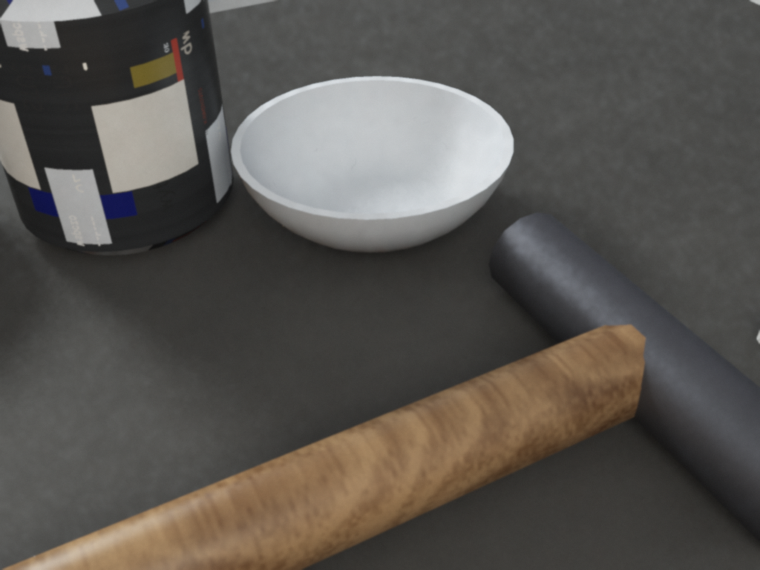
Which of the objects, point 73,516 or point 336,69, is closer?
point 73,516

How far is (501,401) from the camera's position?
0.670ft

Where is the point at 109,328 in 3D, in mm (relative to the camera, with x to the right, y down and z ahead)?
(-82, 13, 264)

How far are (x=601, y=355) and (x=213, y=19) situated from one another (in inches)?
12.35

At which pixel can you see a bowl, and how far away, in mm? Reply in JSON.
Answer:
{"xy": [372, 160], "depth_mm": 327}

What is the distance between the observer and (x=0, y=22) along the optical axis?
0.237 meters

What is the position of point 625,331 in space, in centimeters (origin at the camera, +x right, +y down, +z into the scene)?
(6.3, 1.2, 22.2)

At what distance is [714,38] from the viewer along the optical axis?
421 millimetres

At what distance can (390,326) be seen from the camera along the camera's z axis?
26.3cm

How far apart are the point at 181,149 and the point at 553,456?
14.8 centimetres

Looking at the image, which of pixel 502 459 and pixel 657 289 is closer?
pixel 502 459

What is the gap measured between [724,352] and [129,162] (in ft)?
0.611

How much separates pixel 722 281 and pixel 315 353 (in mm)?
132

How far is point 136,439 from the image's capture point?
0.230 m

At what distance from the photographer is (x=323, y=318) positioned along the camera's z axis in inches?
10.48

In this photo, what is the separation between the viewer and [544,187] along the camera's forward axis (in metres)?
0.321

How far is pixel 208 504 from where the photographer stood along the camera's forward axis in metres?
0.183

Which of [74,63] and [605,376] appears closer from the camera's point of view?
[605,376]
